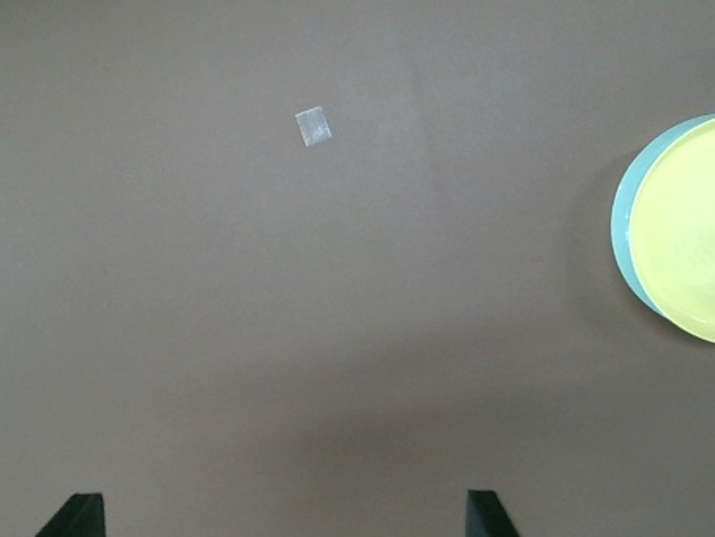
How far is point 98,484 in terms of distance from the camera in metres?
0.57

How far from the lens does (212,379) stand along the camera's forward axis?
55.9 cm

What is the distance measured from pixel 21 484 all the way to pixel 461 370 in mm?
441

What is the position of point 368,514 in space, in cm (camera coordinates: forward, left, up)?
(56.4, -1.0, -22.7)

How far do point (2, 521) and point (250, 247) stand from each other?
376 mm

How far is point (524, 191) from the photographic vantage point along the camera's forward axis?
0.53m

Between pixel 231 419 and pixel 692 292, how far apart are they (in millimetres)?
410

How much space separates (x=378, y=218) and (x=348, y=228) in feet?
0.09

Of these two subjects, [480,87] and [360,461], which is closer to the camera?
[480,87]

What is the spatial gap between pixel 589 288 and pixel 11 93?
547 millimetres

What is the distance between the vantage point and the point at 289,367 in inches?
21.83

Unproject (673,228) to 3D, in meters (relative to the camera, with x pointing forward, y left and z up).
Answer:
(0.507, -0.254, 0.032)

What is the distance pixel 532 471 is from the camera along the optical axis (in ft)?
1.81

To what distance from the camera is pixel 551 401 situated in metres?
0.55

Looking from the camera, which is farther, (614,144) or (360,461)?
(360,461)

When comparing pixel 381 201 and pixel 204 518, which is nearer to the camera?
pixel 381 201

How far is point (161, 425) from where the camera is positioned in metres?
0.57

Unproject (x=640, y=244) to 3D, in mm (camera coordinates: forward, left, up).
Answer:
(502, -226, 20)

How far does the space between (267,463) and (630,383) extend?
0.33 m

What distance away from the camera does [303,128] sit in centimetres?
53.5

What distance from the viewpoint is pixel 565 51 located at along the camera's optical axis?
52.0 centimetres
